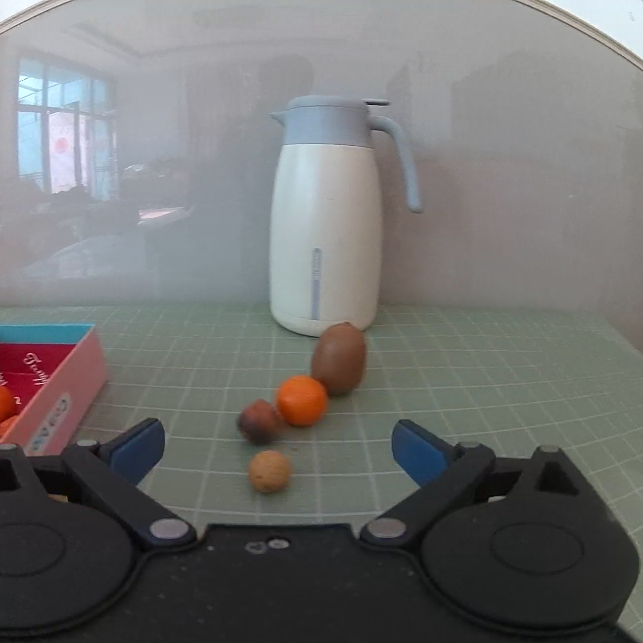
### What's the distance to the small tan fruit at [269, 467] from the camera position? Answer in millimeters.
Around 212mm.

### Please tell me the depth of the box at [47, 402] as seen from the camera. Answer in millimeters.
It's roughly 216mm from the lens.

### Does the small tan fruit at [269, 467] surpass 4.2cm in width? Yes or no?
no

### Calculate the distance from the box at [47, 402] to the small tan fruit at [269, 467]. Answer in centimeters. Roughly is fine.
About 16cm, straight-line.

